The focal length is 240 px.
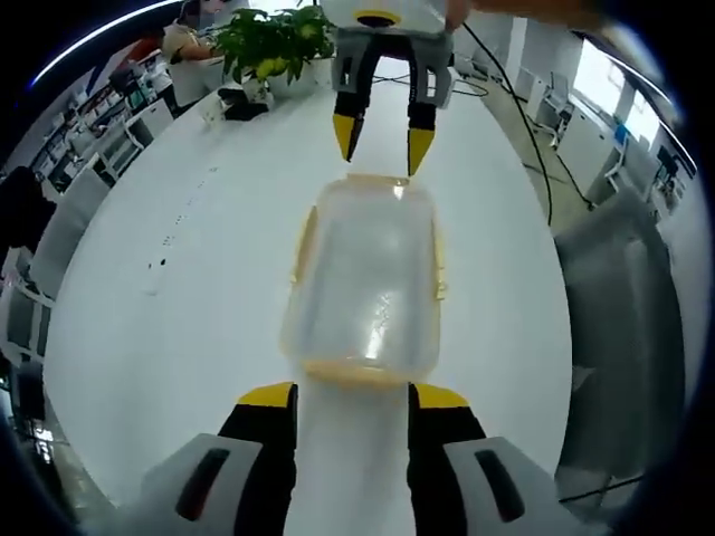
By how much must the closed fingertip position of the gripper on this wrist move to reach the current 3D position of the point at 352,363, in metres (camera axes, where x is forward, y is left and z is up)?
(0.084, -0.001, -0.030)

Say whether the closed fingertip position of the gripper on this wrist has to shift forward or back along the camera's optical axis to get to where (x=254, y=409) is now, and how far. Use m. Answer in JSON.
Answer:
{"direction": "back", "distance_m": 0.049}

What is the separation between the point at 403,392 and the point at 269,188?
1.048ft

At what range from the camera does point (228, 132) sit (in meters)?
0.443

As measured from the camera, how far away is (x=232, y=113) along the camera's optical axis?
1.603 ft

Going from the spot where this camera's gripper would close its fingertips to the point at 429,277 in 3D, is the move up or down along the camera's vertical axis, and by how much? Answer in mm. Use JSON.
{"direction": "up", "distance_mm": 50}

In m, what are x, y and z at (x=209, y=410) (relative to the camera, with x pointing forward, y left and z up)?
(0.185, 0.152, -0.141)

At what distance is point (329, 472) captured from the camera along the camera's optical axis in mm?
160

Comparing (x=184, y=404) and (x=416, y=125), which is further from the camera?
(x=184, y=404)

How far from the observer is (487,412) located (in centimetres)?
17.6

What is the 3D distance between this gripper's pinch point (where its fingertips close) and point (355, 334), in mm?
97

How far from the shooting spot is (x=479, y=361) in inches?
7.92

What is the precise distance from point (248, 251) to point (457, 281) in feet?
0.811

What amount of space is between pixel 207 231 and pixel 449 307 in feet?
1.089

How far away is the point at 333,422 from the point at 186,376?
17.4cm

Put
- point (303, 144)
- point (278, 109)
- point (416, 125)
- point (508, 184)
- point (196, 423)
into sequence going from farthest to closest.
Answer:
point (278, 109), point (303, 144), point (508, 184), point (196, 423), point (416, 125)

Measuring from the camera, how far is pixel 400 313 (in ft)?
0.750

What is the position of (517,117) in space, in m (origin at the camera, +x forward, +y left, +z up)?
(1.926, -2.080, 2.016)

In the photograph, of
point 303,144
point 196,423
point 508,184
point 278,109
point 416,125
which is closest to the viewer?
point 416,125

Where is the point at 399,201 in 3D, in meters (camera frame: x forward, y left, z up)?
(0.296, -0.060, 0.099)

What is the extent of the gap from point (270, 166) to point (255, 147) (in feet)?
0.318

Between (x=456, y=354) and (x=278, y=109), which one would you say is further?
(x=278, y=109)

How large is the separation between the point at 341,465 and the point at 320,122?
0.555 meters

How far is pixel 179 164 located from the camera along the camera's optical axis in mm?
404

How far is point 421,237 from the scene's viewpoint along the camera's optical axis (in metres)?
0.269

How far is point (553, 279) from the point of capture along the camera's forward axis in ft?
0.769

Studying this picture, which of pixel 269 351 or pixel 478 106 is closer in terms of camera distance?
pixel 269 351
